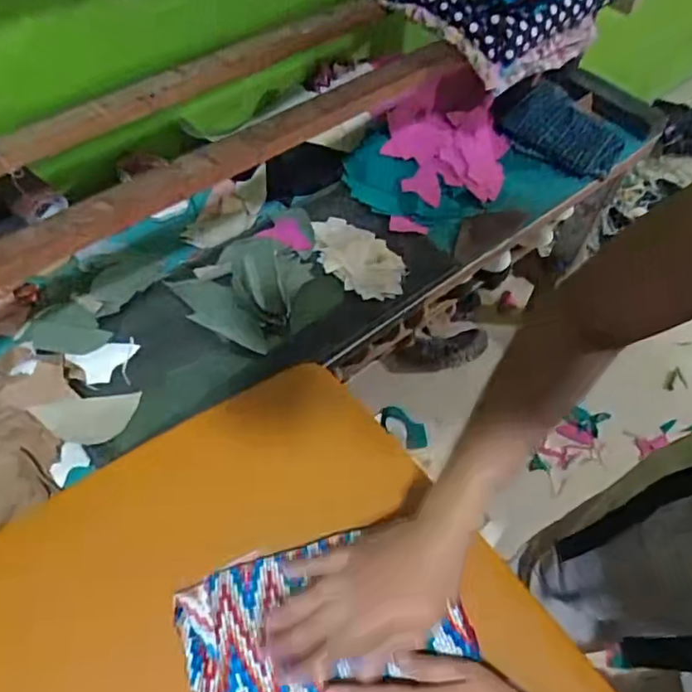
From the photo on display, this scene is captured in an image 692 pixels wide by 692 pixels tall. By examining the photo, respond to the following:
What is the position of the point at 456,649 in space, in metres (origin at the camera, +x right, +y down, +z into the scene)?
(0.083, 0.228, 0.453)

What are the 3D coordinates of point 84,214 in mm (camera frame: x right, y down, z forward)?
(-244, -123, 541)

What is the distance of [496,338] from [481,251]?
0.642 meters

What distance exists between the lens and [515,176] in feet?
3.199

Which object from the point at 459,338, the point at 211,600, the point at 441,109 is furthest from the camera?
the point at 459,338

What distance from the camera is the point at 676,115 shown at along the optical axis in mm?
1949

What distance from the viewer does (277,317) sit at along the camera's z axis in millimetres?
750

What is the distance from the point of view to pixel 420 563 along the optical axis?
1.418 ft

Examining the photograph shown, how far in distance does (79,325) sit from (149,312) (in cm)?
8.7

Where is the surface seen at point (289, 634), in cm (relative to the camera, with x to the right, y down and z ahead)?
(-4.0, 20.6, 42.7)

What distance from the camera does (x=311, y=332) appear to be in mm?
774

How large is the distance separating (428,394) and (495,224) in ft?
2.182

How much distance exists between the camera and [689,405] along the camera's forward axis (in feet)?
4.671

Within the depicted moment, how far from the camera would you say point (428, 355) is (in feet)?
4.760

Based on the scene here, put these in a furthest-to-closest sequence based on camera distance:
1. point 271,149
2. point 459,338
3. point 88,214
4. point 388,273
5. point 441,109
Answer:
point 459,338
point 441,109
point 388,273
point 271,149
point 88,214

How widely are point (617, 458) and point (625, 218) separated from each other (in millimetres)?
778

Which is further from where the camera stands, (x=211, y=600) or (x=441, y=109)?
(x=441, y=109)

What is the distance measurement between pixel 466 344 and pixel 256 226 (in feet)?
2.522

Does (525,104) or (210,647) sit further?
(525,104)

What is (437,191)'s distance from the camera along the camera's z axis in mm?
933

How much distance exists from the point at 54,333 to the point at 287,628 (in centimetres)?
49.6

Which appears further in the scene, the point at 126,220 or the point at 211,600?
the point at 126,220

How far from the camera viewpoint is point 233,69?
26.88 inches
